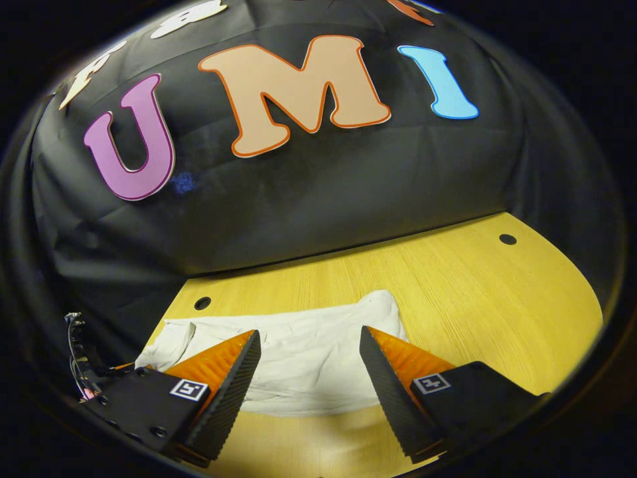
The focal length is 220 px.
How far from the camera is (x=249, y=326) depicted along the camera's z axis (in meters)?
0.39

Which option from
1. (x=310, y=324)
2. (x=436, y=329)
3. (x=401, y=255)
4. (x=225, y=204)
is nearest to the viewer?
(x=436, y=329)

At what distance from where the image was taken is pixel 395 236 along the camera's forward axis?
1.738ft

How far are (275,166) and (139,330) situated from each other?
0.76m

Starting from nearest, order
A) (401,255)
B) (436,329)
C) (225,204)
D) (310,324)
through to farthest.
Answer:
(436,329) < (310,324) < (225,204) < (401,255)

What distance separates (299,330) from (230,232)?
0.966ft

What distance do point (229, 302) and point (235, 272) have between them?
0.14 meters

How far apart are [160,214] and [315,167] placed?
1.266ft

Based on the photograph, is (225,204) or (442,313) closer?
(442,313)

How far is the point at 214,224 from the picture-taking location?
0.46 m

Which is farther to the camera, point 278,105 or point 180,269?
point 180,269

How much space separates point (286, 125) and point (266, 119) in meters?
0.04

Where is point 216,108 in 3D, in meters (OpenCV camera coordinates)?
(-0.194, -0.297, 0.315)

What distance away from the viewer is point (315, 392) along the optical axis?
238 mm

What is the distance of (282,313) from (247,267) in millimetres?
242

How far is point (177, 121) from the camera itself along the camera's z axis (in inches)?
12.03

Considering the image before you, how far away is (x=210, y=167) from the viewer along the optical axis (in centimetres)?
38.1

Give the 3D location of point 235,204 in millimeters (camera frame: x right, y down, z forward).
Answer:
(-180, -86, 439)

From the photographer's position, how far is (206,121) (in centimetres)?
32.5

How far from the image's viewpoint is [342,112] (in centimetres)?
36.3

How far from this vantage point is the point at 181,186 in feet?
1.28

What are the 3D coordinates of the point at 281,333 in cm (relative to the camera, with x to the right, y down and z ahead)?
(-6.6, 20.0, 36.2)

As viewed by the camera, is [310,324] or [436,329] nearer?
[436,329]
